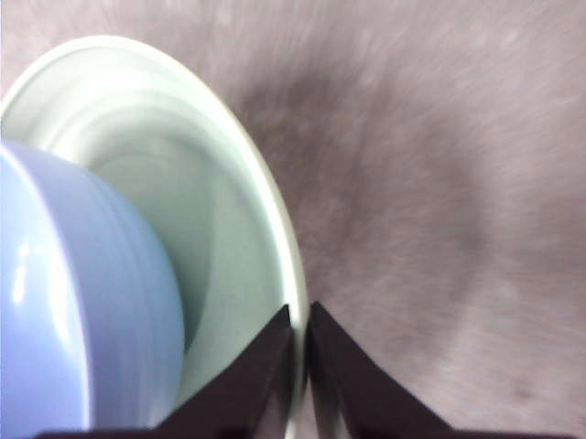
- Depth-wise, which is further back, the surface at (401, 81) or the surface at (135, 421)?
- The surface at (401, 81)
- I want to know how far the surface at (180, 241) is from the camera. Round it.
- 16 cm
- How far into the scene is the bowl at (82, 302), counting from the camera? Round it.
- 10 cm
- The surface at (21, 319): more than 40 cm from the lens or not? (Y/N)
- N
